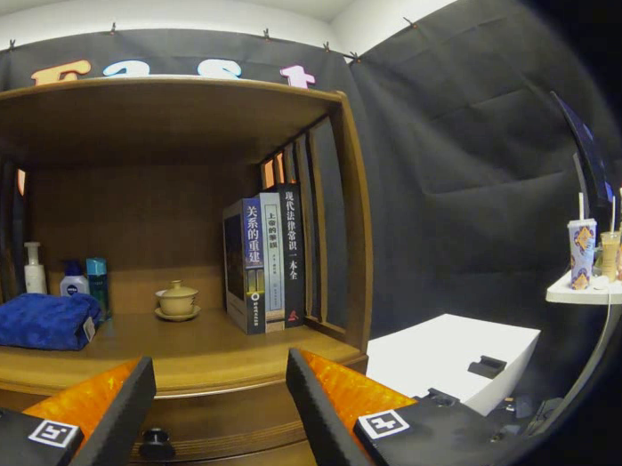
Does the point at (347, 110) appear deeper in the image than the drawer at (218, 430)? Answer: yes
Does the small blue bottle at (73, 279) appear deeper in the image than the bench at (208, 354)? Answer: yes
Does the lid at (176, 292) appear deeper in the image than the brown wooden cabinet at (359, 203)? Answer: yes
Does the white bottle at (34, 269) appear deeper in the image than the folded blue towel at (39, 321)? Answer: yes
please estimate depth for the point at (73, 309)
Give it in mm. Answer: 332 millimetres, roughly.
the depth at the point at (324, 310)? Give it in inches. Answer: It's roughly 18.6 inches from the lens.
